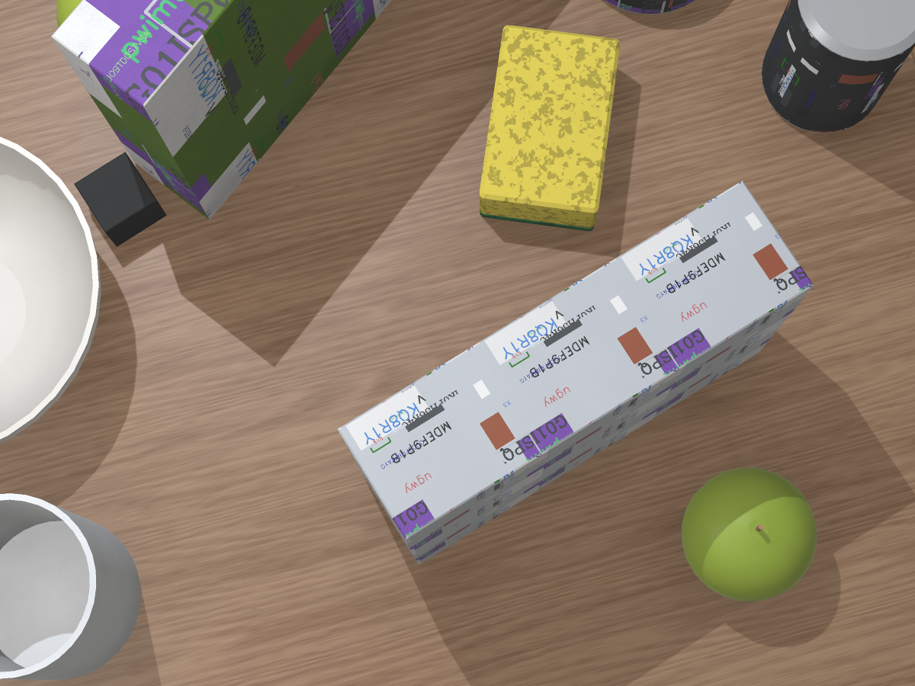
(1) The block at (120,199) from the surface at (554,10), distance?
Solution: About 26.1 cm.
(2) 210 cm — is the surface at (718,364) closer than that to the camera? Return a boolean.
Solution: True
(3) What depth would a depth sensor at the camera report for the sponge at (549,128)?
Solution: About 93.5 cm.
